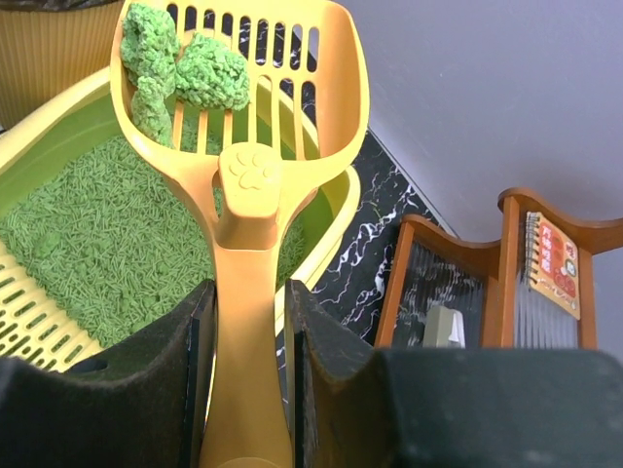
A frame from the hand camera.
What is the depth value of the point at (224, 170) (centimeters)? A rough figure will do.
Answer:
It's roughly 12 centimeters from the lens.
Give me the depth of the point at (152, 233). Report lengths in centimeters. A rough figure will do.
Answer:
42 centimeters.
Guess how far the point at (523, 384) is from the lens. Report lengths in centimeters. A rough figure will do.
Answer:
I'd say 3 centimeters.
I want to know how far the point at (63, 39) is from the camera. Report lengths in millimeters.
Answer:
300 millimeters.
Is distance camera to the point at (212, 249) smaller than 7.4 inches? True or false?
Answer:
true
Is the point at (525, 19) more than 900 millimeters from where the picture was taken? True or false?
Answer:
false
